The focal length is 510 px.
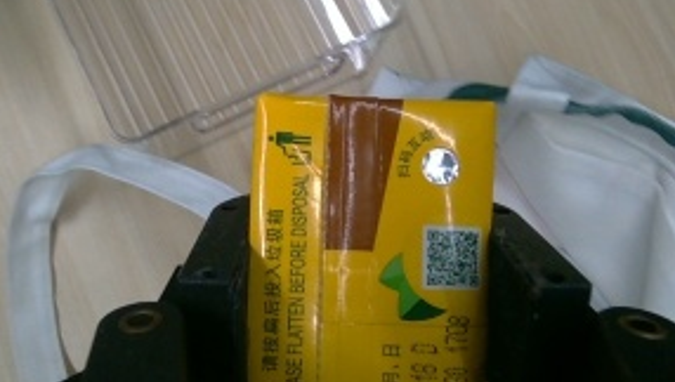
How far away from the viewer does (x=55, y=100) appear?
0.984ft

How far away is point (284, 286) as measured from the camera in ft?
0.263

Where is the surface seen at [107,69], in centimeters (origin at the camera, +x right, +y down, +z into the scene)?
(-14.1, -7.4, 30.6)

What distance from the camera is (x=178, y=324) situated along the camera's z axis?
0.065 meters

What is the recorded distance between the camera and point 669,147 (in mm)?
238

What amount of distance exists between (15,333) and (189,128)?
0.492 feet

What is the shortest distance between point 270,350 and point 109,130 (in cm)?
26.3

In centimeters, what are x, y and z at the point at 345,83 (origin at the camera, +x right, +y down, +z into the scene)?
(0.5, -6.7, 32.4)

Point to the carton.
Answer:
(371, 267)

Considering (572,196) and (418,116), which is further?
(572,196)

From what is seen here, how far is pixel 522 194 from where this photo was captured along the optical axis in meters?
0.292

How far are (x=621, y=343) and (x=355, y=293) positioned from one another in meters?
0.036

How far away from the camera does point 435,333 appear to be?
0.082m

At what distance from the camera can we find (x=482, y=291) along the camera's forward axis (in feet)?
0.273

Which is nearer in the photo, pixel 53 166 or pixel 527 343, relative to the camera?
pixel 527 343

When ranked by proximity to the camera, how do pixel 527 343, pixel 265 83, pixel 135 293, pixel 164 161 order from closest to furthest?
pixel 527 343 → pixel 164 161 → pixel 135 293 → pixel 265 83

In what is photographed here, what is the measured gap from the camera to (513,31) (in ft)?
1.133
